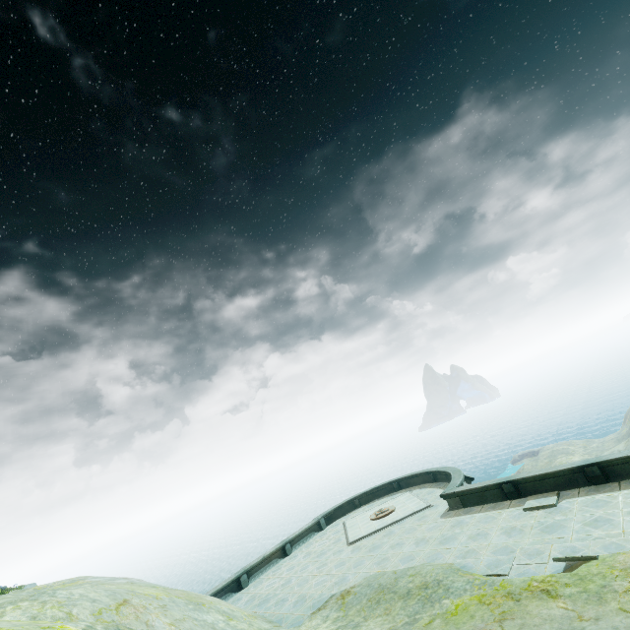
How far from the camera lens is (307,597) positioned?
14.8m

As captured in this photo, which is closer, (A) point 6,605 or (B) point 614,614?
(B) point 614,614

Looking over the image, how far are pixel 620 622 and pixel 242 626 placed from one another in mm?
12307

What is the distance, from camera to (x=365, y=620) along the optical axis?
10.2m

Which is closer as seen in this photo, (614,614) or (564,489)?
(614,614)

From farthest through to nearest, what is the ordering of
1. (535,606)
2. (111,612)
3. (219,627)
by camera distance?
1. (219,627)
2. (111,612)
3. (535,606)

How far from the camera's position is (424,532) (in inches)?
643

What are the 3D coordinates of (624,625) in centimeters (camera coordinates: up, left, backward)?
(-620, -618, -629)

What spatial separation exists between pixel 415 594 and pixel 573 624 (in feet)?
15.9

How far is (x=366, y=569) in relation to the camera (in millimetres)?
14969

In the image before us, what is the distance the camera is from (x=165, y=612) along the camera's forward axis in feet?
36.5

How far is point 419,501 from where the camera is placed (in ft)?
69.6

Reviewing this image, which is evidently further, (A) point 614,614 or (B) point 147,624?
(B) point 147,624

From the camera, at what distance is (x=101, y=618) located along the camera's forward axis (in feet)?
30.9

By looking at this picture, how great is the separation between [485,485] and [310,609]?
10272 mm

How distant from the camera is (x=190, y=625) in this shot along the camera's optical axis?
1108 cm

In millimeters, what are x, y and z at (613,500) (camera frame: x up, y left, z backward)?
(-7000, -11270, -11883)

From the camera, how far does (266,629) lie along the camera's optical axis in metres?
12.6

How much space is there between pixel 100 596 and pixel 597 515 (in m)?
17.4

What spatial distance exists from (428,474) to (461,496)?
8.12 meters

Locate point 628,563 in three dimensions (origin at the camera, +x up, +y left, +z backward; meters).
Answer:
(-6.14, -7.74, -7.78)

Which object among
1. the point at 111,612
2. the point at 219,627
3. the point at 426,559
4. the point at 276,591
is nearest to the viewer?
the point at 111,612

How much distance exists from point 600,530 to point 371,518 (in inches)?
561
